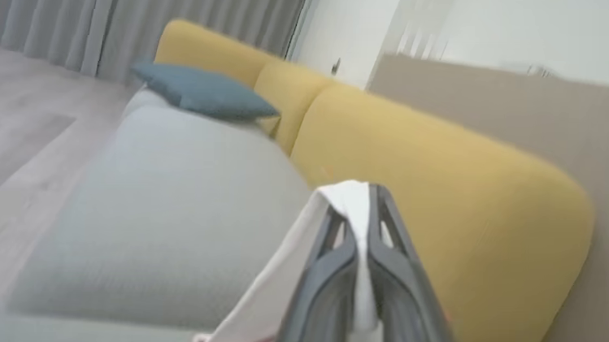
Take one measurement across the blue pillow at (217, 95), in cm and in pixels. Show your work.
Actual size ≈ 58.8 cm
Endpoints: (138, 76), (278, 111)
Size in pixels = sqrt((278 - 138)^2 + (111 - 76)^2) = 144 px
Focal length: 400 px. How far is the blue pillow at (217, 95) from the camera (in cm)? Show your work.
Distance from the camera = focal length * actual size / size in pixels = 400 * 58.8 / 144 = 163.3 cm
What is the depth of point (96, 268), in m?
0.501
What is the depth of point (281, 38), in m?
3.595
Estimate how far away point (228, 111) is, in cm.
162.6
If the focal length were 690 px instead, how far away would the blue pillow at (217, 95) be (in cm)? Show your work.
Distance from the camera = focal length * actual size / size in pixels = 690 * 58.8 / 144 = 281.8 cm
